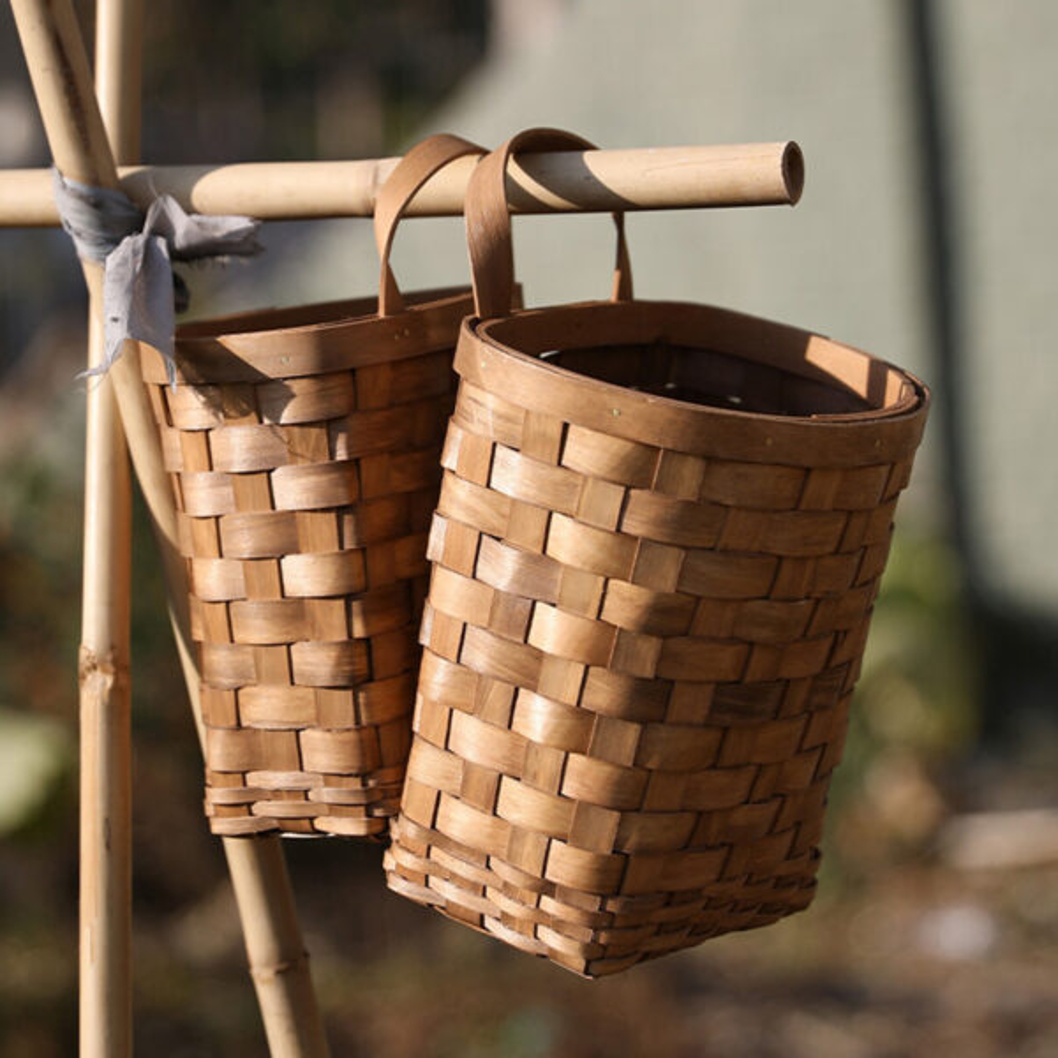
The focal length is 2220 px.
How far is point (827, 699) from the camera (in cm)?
77.4
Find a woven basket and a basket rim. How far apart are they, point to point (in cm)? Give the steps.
Woven basket: pixel (640, 610), depth ≈ 72.6 cm
Basket rim: pixel (678, 413), depth ≈ 70.6 cm
Difference across the image ≈ 6.4 cm
Depth difference = 72.6 - 70.6 = 2.0 cm
Total distance = sqrt(difference across the image^2 + depth difference^2) = sqrt(6.4^2 + 2.0^2) = 6.7 cm
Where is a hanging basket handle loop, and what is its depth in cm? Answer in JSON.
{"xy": [499, 223], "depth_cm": 74.5}
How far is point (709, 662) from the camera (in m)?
0.73
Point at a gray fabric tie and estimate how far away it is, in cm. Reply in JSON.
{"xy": [143, 258], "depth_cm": 79.6}
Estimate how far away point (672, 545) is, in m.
0.72
